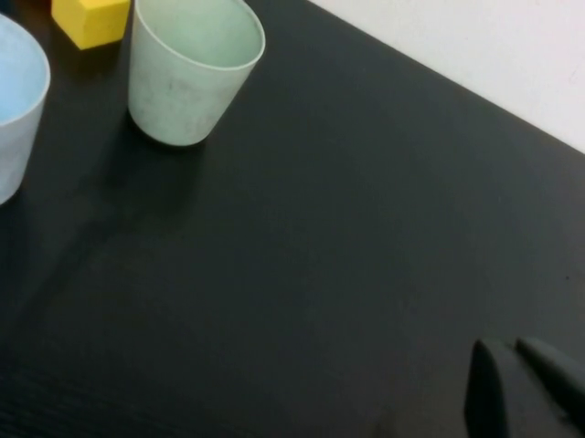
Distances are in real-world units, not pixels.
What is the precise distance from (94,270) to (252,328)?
98mm

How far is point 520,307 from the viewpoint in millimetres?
449

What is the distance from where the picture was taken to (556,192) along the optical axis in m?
0.567

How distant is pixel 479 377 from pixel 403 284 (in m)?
0.306

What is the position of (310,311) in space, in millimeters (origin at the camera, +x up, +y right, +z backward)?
(-56, 16, -360)

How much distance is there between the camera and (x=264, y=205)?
39.2 centimetres

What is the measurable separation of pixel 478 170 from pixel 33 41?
407 millimetres

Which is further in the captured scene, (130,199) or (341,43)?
(341,43)

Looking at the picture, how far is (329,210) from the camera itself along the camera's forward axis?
0.418 metres

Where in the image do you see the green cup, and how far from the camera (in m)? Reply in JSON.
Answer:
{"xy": [192, 68], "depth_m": 0.317}

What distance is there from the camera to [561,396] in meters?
0.090

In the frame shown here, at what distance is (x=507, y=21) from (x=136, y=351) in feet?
1.605

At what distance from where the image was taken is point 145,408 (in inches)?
11.26

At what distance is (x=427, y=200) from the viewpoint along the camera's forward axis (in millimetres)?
475

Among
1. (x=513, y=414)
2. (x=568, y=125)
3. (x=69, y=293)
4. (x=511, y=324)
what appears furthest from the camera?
(x=568, y=125)

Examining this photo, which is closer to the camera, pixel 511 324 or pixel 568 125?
pixel 511 324

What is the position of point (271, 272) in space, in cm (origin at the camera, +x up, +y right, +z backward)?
(-3.1, -0.9, -36.3)

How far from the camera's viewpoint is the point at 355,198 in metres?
0.438
